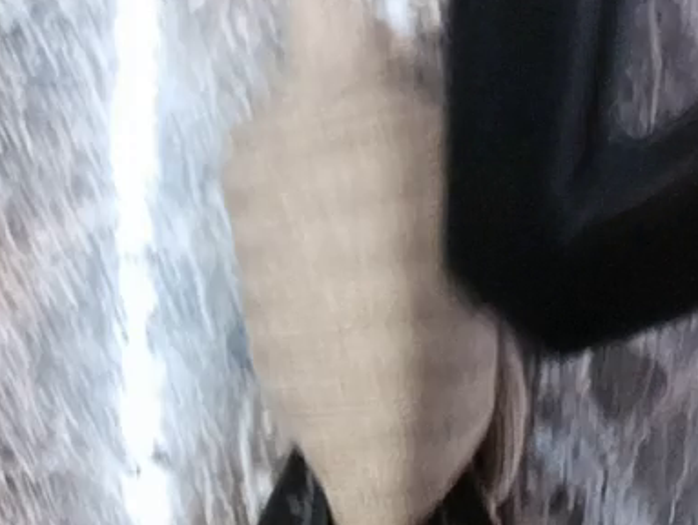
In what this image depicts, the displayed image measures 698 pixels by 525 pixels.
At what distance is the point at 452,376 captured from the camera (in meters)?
0.071

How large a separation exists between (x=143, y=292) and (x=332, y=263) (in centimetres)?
4.4

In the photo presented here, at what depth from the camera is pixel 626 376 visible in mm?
104

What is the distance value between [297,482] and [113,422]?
4.5cm

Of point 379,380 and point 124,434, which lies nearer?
point 379,380

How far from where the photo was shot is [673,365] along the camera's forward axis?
10.4 centimetres

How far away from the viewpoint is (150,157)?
97mm

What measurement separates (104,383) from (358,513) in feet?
0.175

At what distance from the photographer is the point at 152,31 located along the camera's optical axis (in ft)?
0.313

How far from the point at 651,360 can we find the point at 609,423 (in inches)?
0.55

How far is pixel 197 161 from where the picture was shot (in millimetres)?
98

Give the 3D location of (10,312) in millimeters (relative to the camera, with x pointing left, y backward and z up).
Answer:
(59, -98, -9)

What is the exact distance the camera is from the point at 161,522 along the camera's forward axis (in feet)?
0.336

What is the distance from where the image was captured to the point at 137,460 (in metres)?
0.101

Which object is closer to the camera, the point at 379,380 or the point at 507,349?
the point at 379,380

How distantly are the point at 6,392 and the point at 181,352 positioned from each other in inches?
1.37

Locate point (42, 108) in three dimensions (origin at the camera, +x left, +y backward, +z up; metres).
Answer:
(0.052, -0.096, 0.026)

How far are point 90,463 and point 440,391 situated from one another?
6.8 cm

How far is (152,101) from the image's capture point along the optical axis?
0.096m

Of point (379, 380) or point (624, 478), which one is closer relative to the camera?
point (379, 380)

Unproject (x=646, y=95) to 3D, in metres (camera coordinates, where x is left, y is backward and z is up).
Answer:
(-0.053, -0.100, 0.029)
